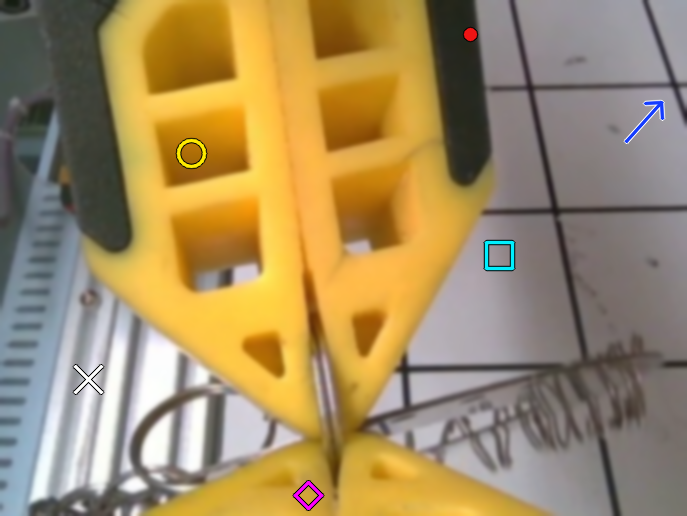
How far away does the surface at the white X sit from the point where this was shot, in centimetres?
38.8 cm.
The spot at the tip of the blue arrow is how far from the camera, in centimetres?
47.9 cm.
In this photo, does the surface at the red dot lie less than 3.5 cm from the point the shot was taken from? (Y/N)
N.
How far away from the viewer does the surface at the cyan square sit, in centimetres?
42.4 cm.
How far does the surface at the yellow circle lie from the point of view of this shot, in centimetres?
8.8 cm.
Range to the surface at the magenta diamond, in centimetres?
7.5 cm.
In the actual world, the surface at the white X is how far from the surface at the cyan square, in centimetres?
24.7 cm.
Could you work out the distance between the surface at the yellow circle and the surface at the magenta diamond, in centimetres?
4.3 cm.
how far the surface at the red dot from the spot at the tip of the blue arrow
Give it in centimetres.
44.9 cm.
